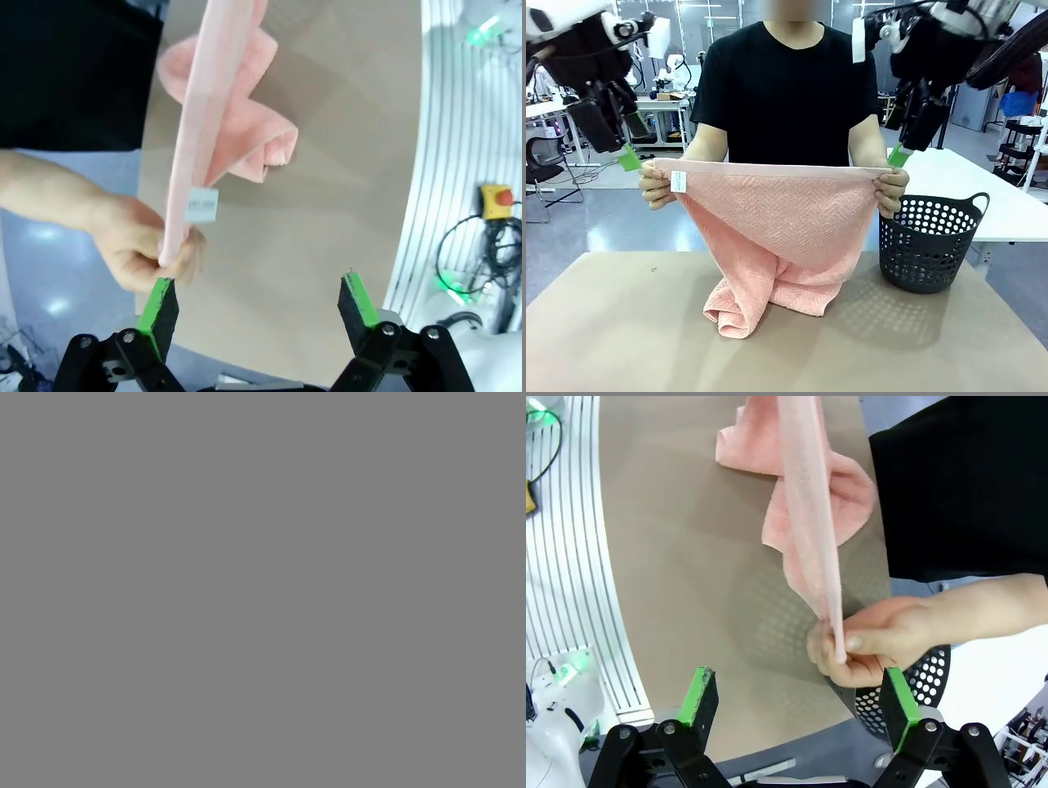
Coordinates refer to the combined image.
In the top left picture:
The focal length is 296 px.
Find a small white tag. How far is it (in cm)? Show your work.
Location: (201, 203)
Endpoints: (200, 223), (204, 189)
Apparent size = √((204 - 200)² + (223 - 189)²) = 34 px
True size ≈ 2.7 cm
Distance from the camera = focal length × true size / apparent size = 296 × 2.7 / 34 = 23.5 cm
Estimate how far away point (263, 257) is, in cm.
61.2
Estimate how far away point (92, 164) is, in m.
1.803
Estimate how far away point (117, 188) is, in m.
1.758
